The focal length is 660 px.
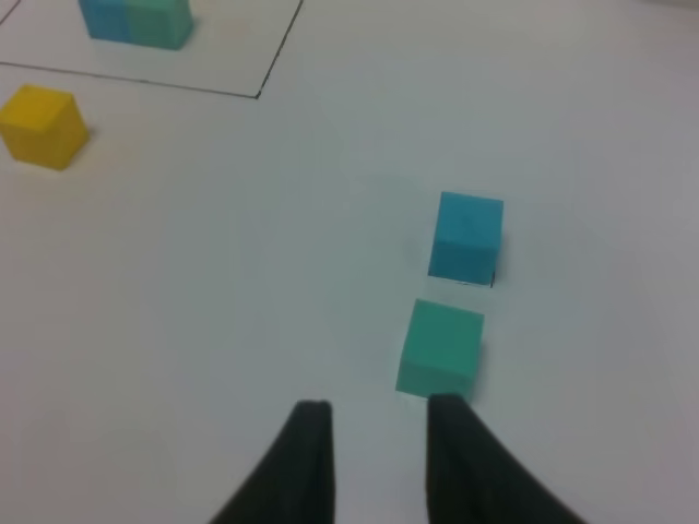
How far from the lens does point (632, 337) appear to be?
39.4 cm

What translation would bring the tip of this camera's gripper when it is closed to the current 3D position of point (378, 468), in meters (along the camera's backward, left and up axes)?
(-0.217, -0.011, -0.074)

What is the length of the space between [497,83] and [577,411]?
0.29m

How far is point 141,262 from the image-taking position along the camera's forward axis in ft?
1.35

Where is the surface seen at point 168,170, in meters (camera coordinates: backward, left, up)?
(-0.462, 0.127, 0.064)

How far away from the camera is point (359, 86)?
52.8cm

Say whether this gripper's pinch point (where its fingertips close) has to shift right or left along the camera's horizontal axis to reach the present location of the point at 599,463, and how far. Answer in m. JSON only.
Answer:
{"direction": "right", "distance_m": 0.037}

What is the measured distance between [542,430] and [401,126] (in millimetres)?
251

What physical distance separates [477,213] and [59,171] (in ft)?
0.92

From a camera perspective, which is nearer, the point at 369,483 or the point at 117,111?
the point at 369,483

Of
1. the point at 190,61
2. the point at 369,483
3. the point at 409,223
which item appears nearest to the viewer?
the point at 369,483

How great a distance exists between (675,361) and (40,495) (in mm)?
344

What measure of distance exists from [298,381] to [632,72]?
39.2 cm

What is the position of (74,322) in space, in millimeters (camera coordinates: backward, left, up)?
(-383, 158, -34)

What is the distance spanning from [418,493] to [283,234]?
184 mm

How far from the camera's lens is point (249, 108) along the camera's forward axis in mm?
506

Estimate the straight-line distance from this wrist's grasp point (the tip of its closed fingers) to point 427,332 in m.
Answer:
0.24

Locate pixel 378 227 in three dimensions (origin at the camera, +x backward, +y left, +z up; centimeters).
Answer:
(-43.8, -1.8, 2.3)

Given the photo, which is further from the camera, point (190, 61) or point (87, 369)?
point (190, 61)

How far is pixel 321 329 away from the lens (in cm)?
38.7

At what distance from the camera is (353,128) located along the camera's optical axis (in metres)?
0.50

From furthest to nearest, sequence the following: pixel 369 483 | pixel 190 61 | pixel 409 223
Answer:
pixel 190 61
pixel 409 223
pixel 369 483

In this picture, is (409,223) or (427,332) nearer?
(427,332)

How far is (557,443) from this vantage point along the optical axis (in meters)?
0.35

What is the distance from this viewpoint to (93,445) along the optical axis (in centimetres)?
33.8

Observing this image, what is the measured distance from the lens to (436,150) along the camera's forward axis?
487 millimetres

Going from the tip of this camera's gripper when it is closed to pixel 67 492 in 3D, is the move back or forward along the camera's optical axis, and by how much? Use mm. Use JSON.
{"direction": "back", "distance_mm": 33}
